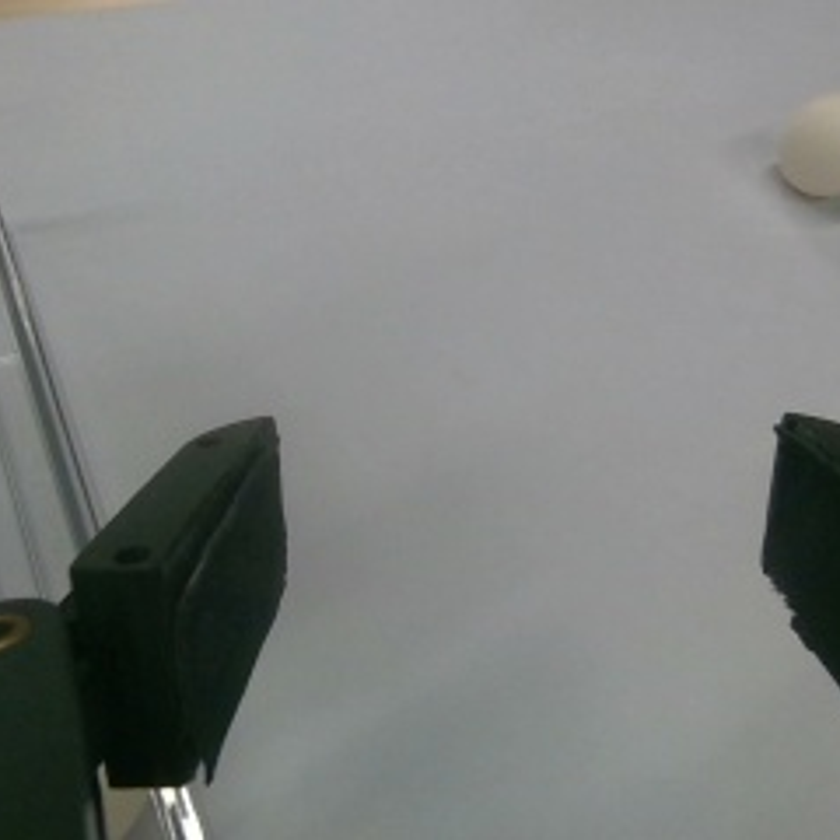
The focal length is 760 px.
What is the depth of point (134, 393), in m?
0.215
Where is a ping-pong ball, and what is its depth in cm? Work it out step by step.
Position in the image: (834, 134)
Endpoints: (833, 96), (833, 194)
Apparent size = 194 - 96 = 98 px
Physical size ≈ 3.7 cm
Depth = focal length · physical size / apparent size = 760 · 3.7 / 98 = 28.7 cm
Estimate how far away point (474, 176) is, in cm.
29.1
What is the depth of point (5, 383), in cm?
21.0
